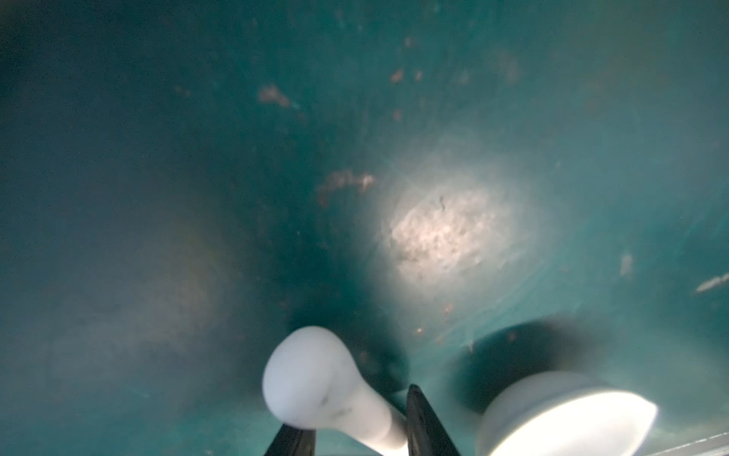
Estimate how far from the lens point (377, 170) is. 6.3 cm.
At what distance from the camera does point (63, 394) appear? 8.2 cm.
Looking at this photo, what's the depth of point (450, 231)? 7.2 cm.
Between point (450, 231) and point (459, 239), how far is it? 0.4 cm.
